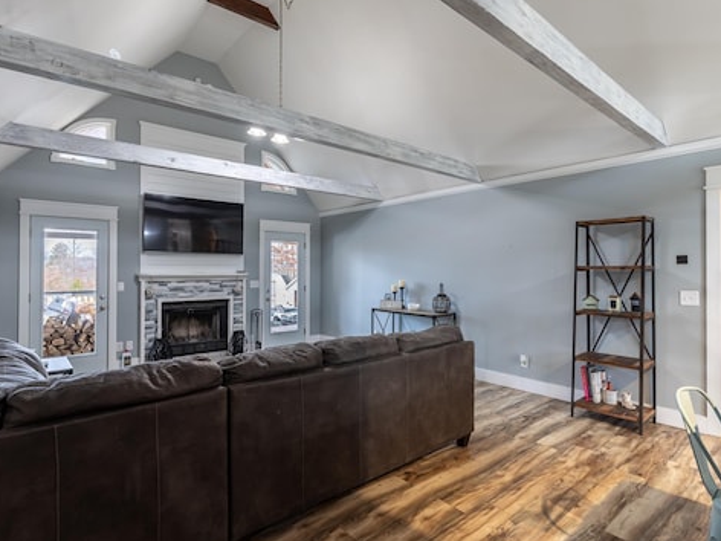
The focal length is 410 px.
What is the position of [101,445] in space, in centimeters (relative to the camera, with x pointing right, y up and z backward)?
(-96, -65, -158)

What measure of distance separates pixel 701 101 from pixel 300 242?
5907 mm

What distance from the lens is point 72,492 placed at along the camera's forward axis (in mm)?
1522

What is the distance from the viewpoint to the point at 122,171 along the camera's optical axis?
581 centimetres

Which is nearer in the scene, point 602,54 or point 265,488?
point 265,488

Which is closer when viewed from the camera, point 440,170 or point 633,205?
point 633,205

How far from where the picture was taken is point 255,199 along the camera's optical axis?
23.0 feet

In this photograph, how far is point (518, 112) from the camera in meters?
4.08

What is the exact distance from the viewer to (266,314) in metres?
7.13

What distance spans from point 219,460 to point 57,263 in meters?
4.81

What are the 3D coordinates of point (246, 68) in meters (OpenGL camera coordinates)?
(-1.61, 2.88, -6.01)

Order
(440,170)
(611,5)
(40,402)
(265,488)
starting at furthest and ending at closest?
(440,170) > (611,5) > (265,488) > (40,402)

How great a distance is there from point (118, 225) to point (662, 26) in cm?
625

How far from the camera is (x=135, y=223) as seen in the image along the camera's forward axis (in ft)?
19.4

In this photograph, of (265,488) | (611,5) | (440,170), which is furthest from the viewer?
(440,170)

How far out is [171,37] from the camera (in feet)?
16.6

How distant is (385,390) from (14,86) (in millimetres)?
3347

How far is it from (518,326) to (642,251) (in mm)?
1550

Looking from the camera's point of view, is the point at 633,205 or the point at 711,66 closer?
the point at 711,66

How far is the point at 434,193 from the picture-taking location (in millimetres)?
5650

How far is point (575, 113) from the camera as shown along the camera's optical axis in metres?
3.76

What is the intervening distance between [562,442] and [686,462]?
805 mm

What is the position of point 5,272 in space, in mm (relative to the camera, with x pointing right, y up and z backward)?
(-4125, -32, -5027)
